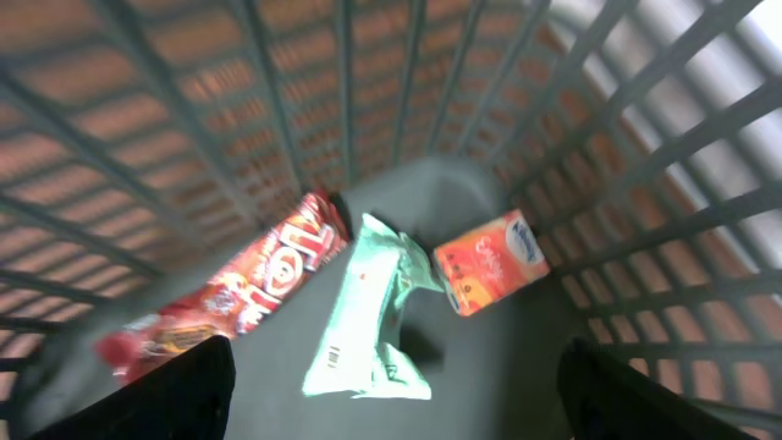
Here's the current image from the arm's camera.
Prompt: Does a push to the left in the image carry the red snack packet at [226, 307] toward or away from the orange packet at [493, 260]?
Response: away from

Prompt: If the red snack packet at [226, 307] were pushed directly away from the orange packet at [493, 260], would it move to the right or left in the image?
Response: left

